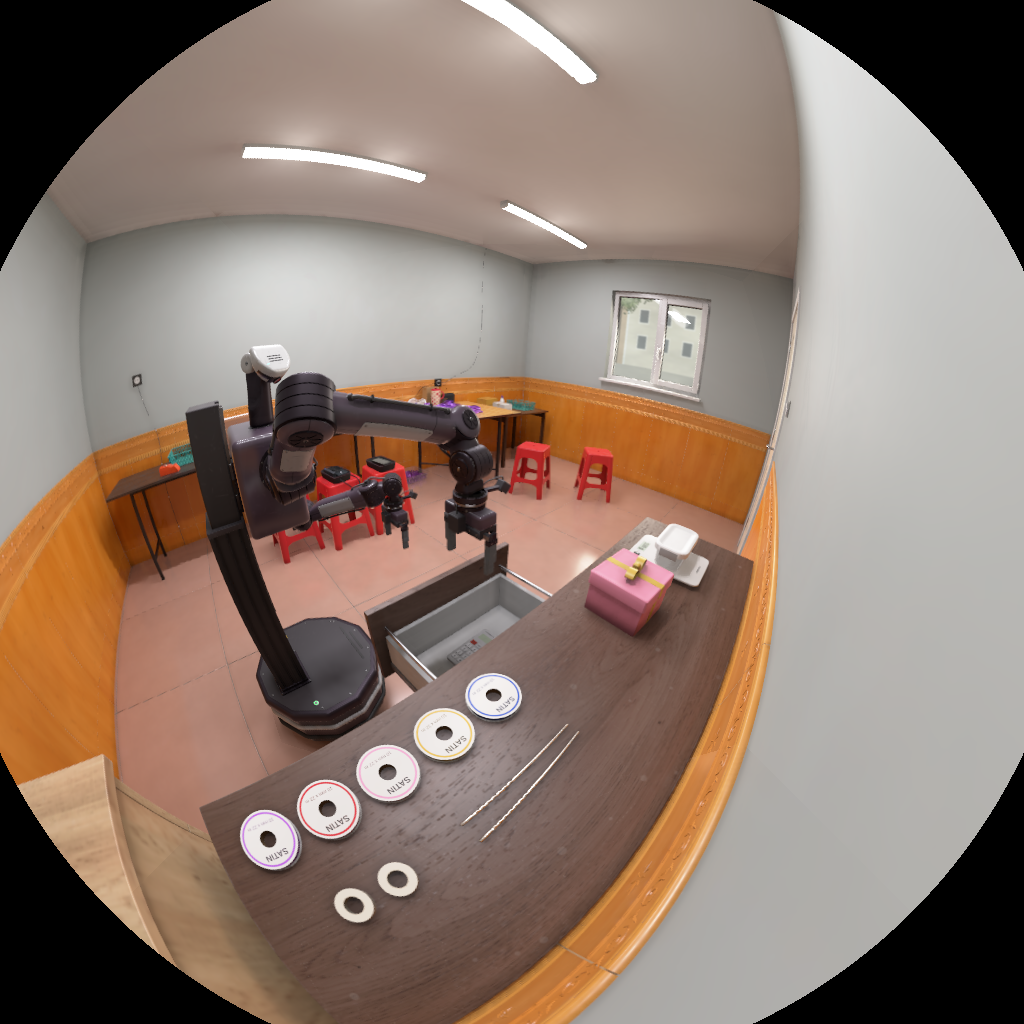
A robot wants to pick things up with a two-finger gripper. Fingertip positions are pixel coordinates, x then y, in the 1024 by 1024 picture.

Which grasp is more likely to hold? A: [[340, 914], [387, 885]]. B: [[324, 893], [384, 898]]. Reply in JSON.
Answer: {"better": "B", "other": "blocked"}

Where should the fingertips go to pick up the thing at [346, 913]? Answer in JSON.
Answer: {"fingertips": [[349, 881], [361, 930]]}

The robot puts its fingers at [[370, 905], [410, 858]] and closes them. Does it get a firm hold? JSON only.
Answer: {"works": false, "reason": "blocked"}

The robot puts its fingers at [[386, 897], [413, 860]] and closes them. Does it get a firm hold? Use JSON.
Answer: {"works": true}

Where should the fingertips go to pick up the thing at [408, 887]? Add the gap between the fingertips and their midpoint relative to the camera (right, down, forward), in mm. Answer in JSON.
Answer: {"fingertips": [[395, 902], [402, 855]], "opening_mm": 70, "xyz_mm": [-133, 433, 217]}

